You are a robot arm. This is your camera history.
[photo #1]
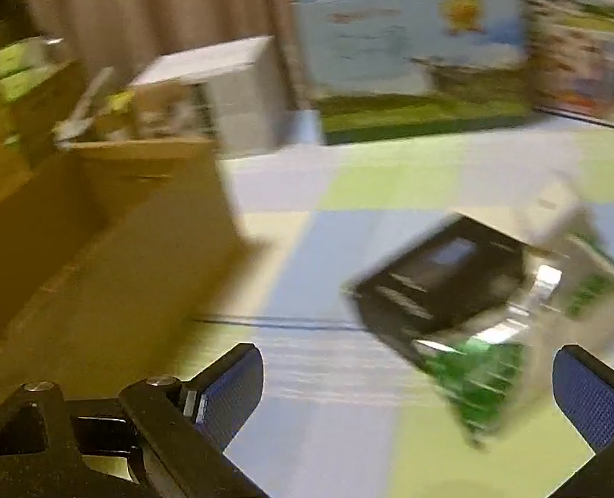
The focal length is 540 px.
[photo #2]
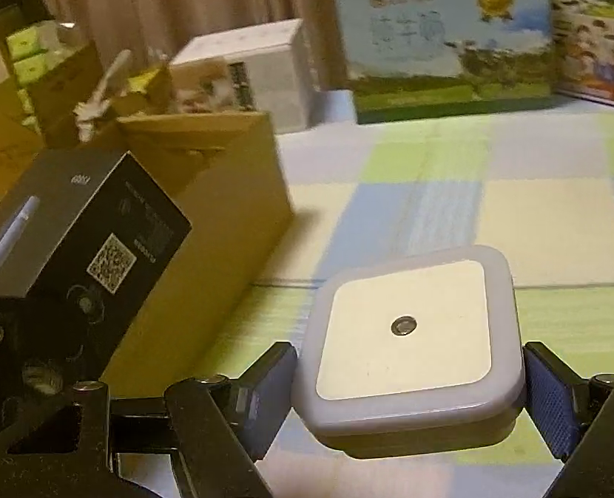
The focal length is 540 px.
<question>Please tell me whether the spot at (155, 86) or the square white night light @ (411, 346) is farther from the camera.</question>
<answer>The spot at (155, 86)</answer>
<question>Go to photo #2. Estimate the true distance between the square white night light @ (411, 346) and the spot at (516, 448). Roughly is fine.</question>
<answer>About 25 centimetres</answer>
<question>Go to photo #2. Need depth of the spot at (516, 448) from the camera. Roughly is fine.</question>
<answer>About 33 centimetres</answer>
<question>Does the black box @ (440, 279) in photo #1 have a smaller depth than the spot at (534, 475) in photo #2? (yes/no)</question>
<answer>No</answer>
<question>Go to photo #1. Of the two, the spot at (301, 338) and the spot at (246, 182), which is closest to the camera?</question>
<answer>The spot at (301, 338)</answer>
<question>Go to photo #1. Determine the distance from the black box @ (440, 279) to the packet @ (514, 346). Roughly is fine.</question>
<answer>About 8 centimetres</answer>
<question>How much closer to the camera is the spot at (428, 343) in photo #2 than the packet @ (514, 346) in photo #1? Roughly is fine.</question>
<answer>21 centimetres</answer>
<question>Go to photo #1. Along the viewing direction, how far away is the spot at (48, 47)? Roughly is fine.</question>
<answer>About 146 centimetres</answer>
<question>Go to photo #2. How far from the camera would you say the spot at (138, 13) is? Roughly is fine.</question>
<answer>About 176 centimetres</answer>
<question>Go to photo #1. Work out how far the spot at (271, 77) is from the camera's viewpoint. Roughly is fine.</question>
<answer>About 77 centimetres</answer>
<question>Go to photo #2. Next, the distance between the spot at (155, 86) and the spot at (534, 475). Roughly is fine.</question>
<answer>About 122 centimetres</answer>
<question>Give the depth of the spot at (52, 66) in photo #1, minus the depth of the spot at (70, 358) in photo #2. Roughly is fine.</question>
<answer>129 centimetres</answer>
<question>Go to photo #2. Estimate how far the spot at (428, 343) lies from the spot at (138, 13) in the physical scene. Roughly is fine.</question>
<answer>About 194 centimetres</answer>
